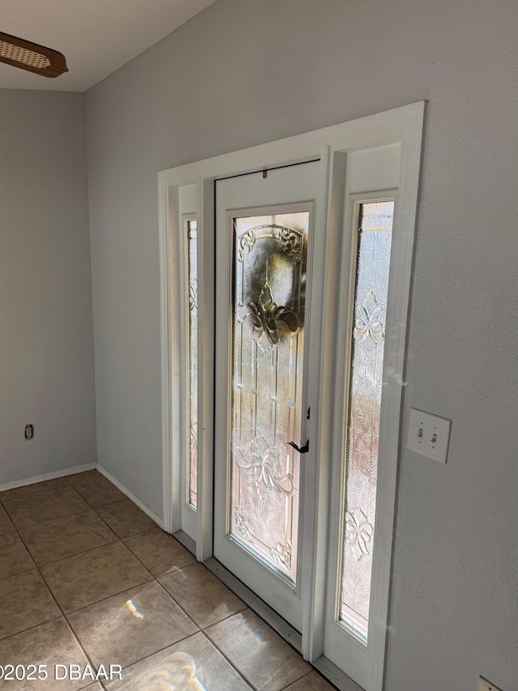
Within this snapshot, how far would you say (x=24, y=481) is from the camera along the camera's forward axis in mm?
3638

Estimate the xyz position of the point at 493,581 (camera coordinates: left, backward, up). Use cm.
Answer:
(-64, -143, -64)

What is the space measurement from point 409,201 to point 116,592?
2.20 m

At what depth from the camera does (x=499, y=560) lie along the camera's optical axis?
140 cm

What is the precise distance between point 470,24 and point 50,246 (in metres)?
2.92

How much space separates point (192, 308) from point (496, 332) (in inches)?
68.3

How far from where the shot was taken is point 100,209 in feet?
11.4

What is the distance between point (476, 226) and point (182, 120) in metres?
1.67

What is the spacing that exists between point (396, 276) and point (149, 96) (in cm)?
191

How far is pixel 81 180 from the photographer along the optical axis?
11.7 feet

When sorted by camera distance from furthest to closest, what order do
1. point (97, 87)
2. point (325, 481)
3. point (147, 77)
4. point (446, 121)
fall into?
point (97, 87) → point (147, 77) → point (325, 481) → point (446, 121)

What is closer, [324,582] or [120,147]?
[324,582]

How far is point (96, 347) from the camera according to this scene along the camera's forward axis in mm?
3754

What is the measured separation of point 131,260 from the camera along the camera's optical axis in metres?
3.15

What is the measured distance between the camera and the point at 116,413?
355 cm

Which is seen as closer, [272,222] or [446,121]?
[446,121]

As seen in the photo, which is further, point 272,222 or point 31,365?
point 31,365

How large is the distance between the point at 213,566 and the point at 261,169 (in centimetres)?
197

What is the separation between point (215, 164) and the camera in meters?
2.30

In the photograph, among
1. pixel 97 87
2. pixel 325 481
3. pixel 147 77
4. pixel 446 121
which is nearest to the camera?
pixel 446 121

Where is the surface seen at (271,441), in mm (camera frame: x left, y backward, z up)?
(-54, -2308, -425)

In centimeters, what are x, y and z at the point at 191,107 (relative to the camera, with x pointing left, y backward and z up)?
(32, -244, 111)

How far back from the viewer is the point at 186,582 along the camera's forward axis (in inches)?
102
